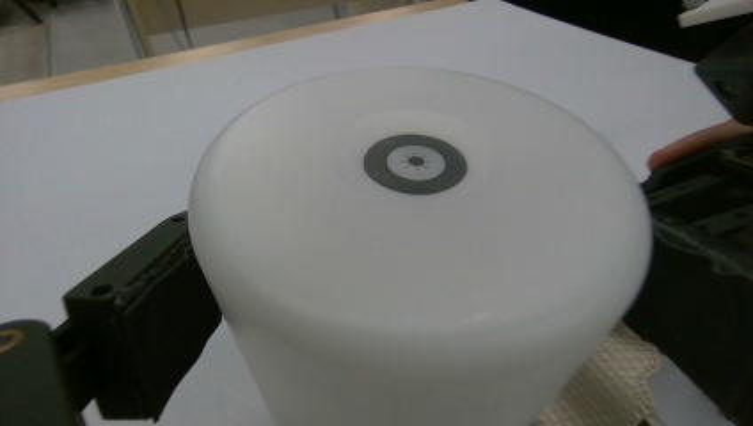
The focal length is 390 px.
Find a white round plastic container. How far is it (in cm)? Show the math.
Location: (420, 215)
Endpoints: (196, 247), (649, 247)
Apparent span = 649 - 196 = 453 px
True span ≈ 6.7 cm
Distance = focal length · true span / apparent span = 390 · 6.7 / 453 = 5.8 cm
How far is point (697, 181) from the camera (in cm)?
13.9
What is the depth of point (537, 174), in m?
0.06
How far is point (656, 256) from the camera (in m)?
0.07
